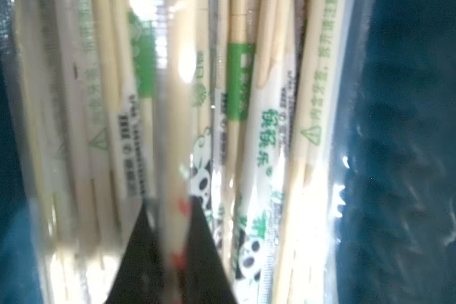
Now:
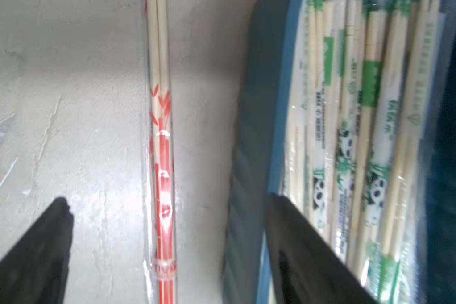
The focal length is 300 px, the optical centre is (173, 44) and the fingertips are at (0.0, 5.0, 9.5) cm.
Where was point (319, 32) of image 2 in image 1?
[117, 5]
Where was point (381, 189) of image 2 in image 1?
[255, 253]
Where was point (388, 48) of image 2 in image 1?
[263, 18]
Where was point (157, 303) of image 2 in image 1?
out of view
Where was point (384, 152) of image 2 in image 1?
[257, 196]
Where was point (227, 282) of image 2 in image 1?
out of view
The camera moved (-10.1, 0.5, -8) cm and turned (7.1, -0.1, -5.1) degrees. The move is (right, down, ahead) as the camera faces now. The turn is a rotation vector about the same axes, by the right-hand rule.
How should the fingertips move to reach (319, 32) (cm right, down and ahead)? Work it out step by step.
Match in image 1: (117, 5)
Lens distortion: small
With the camera's turn undone = (117, 5) rotated by (-7.1, 0.1, 5.1) degrees = (120, 38)
Parallax in x = 120 − 319 = -199 px
Pixels from centre = 120 − 173 = -53 px
Depth = (focal length × move right − pixels from centre × move ahead) ÷ parallax = (300 × (-10.1) − (-53) × (-8)) ÷ (-199) = (-3030 − 424) ÷ (-199) = -3454 ÷ (-199) = 17.4 cm
Right of the camera = (x − centre x) × depth ÷ focal length = (319 − 173) × 17.4 ÷ 300 = 8.5 cm
Down from the camera = (y − centre y) × depth ÷ focal length = (32 − 44) × 17.4 ÷ 300 = -0.7 cm
Offset = (right, down, depth) − fingertips = (8.5, -0.7, 17.4) − (0.0, 5.0, 9.5) = (8.5, -5.7, 7.9) cm
Between the fingers? no
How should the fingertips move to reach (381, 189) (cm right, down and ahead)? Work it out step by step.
Match in image 1: (255, 253)
Lens distortion: small
With the camera's turn undone = (255, 253) rotated by (-7.1, 0.1, 5.1) degrees = (242, 321)
Parallax in x = 242 − 381 = -139 px
Pixels from centre = 242 − 173 = 69 px
Depth = (focal length × move right − pixels from centre × move ahead) ÷ parallax = (300 × (-10.1) − 69 × (-8)) ÷ (-139) = (-3030 − (-552)) ÷ (-139) = -2478 ÷ (-139) = 17.8 cm
Right of the camera ≈ 12.4 cm
Down from the camera ≈ 8.1 cm
Offset = (right, down, depth) − fingertips = (12.4, 8.1, 17.8) − (0.0, 5.0, 9.5) = (12.4, 3.1, 8.3) cm
Between the fingers? no
